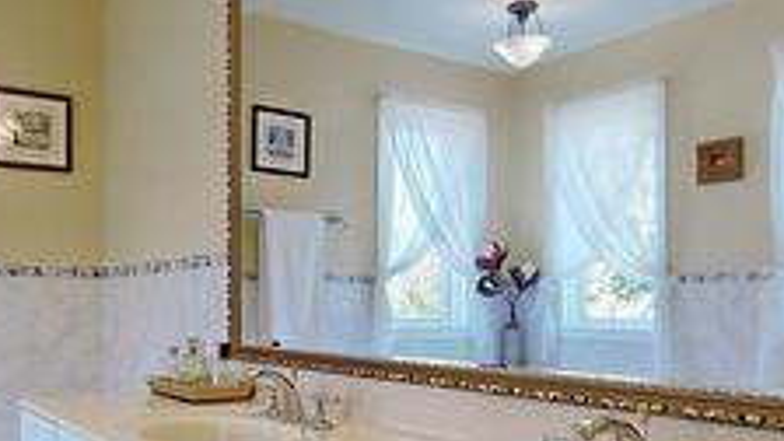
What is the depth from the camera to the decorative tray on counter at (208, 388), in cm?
200.6
